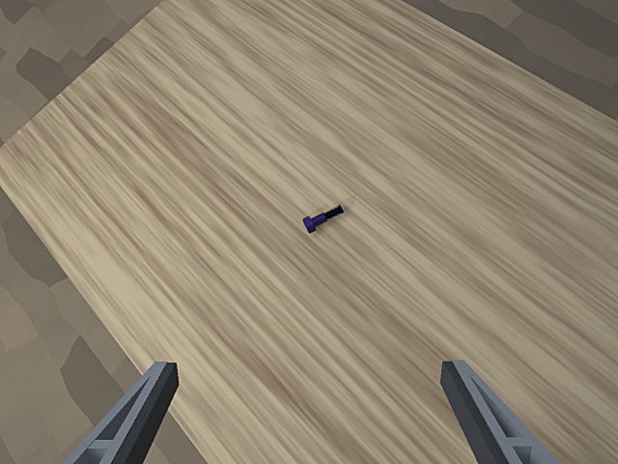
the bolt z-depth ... 31 cm
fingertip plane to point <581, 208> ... 20 cm
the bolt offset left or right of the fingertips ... 1 cm to the right
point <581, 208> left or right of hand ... right
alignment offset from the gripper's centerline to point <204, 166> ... 9 cm to the left and 1 cm up
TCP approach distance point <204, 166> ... 28 cm
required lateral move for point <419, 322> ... right
